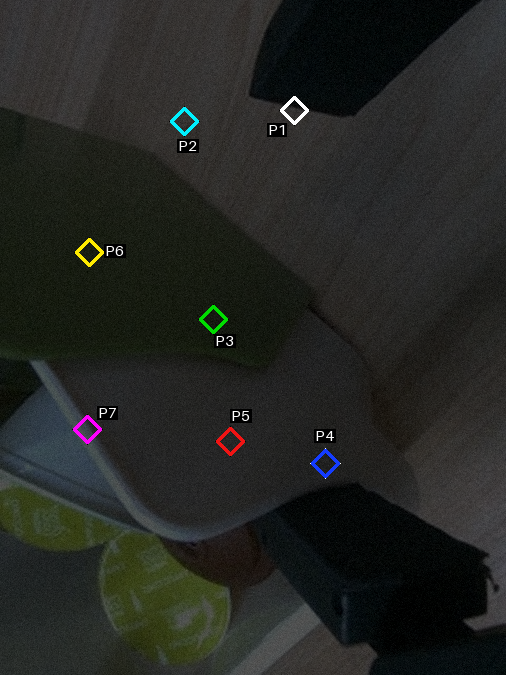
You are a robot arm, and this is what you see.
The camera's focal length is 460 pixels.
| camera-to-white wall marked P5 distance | 8.0 centimeters |
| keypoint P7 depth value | 6.6 centimeters |
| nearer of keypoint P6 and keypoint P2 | Keypoint P6 |
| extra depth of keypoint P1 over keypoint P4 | 8.6 centimeters |
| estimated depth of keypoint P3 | 11.7 centimeters |
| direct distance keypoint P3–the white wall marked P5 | 4.4 centimeters |
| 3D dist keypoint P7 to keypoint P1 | 15.5 centimeters |
